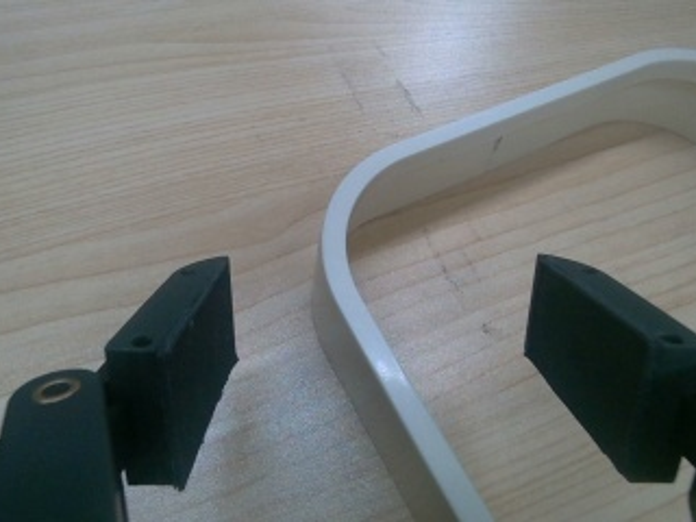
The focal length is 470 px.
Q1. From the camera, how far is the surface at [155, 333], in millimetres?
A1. 68 mm

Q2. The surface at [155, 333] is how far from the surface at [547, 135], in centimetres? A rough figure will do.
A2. 16 cm

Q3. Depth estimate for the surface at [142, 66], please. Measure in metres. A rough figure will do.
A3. 0.19 m

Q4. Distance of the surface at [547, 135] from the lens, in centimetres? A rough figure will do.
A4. 18 cm

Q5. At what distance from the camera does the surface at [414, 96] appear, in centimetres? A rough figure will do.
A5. 19 cm

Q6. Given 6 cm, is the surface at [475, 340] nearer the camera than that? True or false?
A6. false

